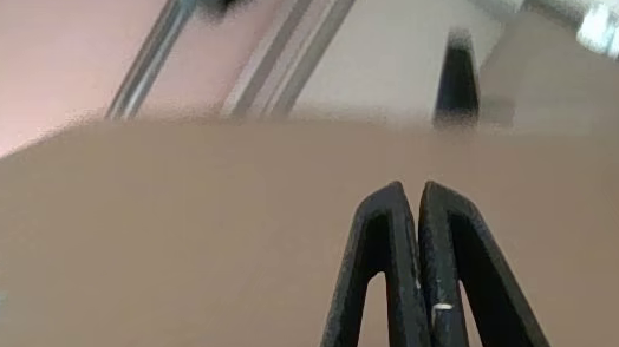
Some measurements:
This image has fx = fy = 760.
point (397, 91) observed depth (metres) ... 1.21
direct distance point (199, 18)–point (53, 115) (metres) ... 0.28
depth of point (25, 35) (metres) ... 1.20
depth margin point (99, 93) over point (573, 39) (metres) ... 0.28
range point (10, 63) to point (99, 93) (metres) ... 0.14
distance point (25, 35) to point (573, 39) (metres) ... 0.80
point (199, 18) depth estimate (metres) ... 1.19
